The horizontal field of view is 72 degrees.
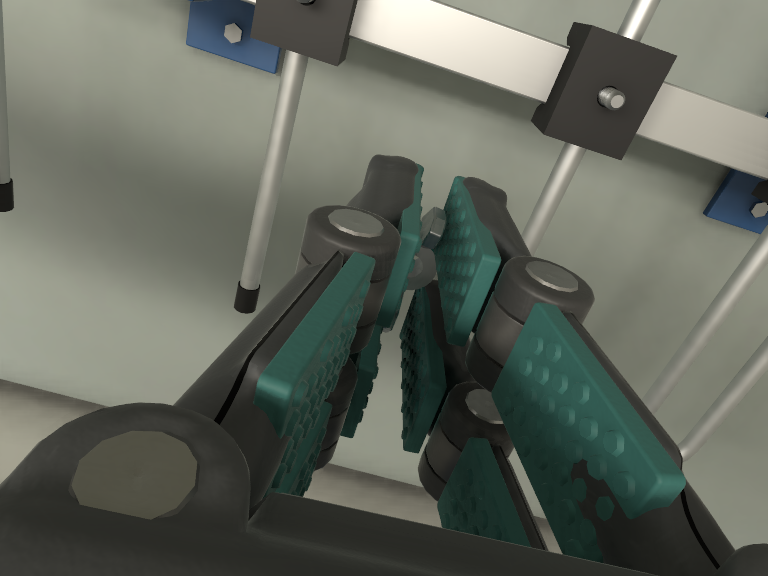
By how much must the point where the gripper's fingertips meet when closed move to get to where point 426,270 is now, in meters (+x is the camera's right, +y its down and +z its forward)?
(0.005, -0.004, 0.010)

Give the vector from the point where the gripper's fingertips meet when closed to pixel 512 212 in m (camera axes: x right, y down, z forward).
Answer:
(0.074, -0.047, 0.201)

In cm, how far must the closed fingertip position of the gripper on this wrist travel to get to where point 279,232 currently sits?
23.1

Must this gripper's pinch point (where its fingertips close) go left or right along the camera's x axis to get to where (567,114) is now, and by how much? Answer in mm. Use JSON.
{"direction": "right", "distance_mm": 57}

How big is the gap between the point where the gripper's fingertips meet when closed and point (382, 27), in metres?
0.107

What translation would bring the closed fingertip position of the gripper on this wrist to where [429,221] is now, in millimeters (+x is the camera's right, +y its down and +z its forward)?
(4, -16, -1)

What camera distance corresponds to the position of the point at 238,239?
349 millimetres

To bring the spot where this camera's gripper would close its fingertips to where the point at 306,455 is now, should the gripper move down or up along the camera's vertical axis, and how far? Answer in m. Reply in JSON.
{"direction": "down", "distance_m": 0.027}

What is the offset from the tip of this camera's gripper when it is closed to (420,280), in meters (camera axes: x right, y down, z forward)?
(0.003, -0.002, 0.012)

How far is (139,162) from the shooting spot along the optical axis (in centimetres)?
32.7

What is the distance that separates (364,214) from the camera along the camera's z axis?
8.9 centimetres

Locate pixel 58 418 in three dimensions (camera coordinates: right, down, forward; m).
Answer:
(-0.260, 0.104, 0.424)

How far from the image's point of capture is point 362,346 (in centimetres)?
9.3

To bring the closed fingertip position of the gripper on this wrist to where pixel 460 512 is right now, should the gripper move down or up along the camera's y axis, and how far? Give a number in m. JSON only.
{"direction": "down", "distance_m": 0.041}

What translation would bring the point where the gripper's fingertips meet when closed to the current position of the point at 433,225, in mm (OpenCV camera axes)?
(5, -14, -5)

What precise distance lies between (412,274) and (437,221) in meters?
0.022

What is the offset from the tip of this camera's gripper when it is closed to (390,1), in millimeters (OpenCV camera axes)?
(-4, -97, 52)

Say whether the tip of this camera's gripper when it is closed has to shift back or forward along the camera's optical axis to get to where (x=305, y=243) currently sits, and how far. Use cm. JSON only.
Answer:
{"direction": "back", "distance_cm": 4.4}
